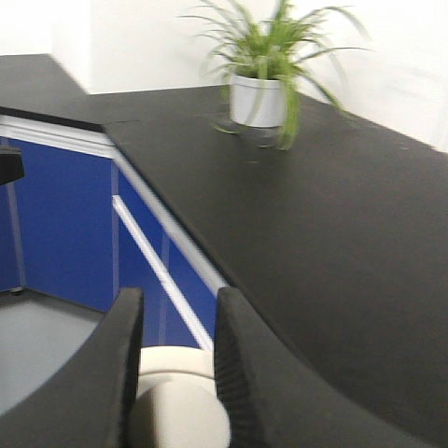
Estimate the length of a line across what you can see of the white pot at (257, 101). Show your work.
True span ~ 12.3 cm
Edge pixels: (254, 126), (260, 79)
Span in the image = sqrt((260 - 254)**2 + (126 - 79)**2) = 47 px
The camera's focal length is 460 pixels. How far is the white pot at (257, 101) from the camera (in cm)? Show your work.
Depth = focal length * true span / span in the image = 460 * 12.3 / 47 = 120.4 cm
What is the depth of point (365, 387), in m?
0.491
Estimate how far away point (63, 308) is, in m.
1.679
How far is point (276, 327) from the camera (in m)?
0.560
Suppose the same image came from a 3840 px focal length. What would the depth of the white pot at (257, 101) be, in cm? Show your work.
Depth = focal length * true span / span in the image = 3840 * 12.3 / 47 = 1004.9 cm
